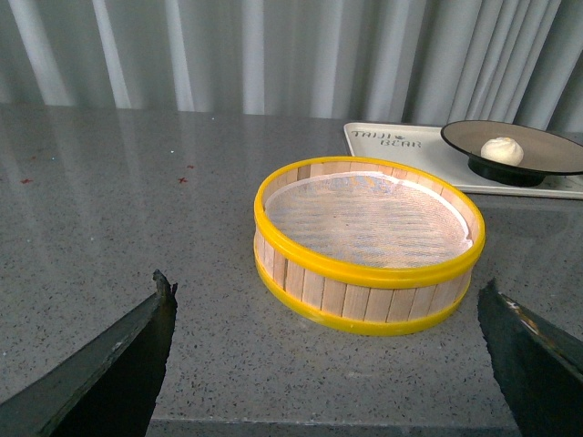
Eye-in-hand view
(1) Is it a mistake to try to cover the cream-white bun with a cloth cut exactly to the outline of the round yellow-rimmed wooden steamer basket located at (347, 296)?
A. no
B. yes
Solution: A
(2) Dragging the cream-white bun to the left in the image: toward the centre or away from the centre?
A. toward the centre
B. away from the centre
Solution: A
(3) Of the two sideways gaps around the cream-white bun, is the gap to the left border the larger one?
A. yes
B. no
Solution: A
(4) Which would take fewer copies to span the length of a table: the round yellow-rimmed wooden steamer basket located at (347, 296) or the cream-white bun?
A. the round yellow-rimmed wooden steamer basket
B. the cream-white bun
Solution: A
